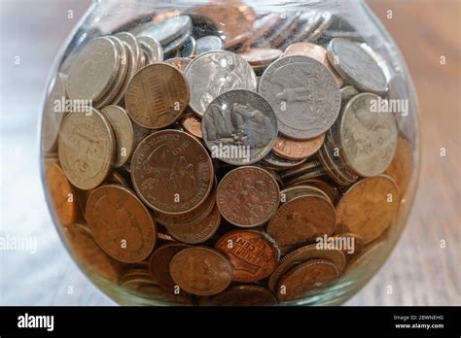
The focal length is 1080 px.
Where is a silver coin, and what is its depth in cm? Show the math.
Pixel: (301, 95)
Edge pixels: (278, 59), (324, 131)
Size in pixels = √((324 - 278)² + (131 - 59)²) = 85 px
Physical size ≈ 2.4 cm
Depth = focal length · physical size / size in pixels = 1080 · 2.4 / 85 = 30.5 cm
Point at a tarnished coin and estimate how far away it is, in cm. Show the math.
Pixel: (172, 172)
Edge pixels: (147, 137), (196, 206)
Size in pixels = √((196 - 147)² + (206 - 137)²) = 85 px
Physical size ≈ 2.4 cm
Depth = focal length · physical size / size in pixels = 1080 · 2.4 / 85 = 30.5 cm
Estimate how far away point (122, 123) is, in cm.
30.9
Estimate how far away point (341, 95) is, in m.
0.31
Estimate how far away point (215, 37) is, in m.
0.32
